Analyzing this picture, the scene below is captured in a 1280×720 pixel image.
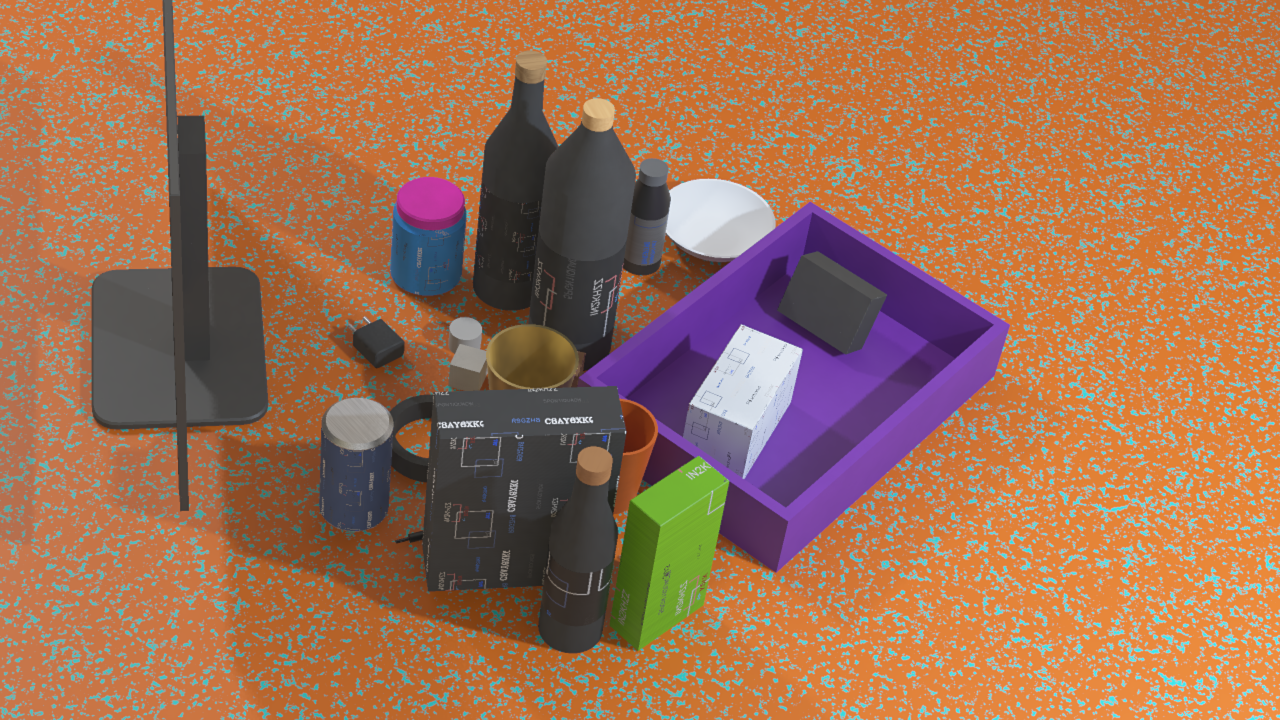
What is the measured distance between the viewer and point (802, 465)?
240.2cm

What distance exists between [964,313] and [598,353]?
0.382 meters

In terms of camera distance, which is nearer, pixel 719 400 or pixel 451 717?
pixel 451 717

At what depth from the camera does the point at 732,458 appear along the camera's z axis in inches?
92.81

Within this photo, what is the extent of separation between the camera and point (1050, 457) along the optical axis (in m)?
2.453

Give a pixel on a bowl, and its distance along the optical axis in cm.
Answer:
(717, 219), 264.8 cm

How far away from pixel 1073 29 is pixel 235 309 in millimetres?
1141

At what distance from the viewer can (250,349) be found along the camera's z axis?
7.937 ft

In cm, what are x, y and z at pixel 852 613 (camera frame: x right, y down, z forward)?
(20.1, 24.0, 227.8)

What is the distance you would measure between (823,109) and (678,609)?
0.806m

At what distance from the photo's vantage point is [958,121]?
2.825 meters

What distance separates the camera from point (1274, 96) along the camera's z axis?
293.0 cm

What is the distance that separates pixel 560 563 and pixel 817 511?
299 mm

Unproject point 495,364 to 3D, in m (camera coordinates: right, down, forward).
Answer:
(-0.142, 0.004, 2.360)

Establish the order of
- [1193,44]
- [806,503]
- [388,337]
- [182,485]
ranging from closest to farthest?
[182,485]
[806,503]
[388,337]
[1193,44]

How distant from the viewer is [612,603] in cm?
225.3

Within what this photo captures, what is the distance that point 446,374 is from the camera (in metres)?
2.439

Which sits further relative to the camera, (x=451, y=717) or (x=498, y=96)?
(x=498, y=96)
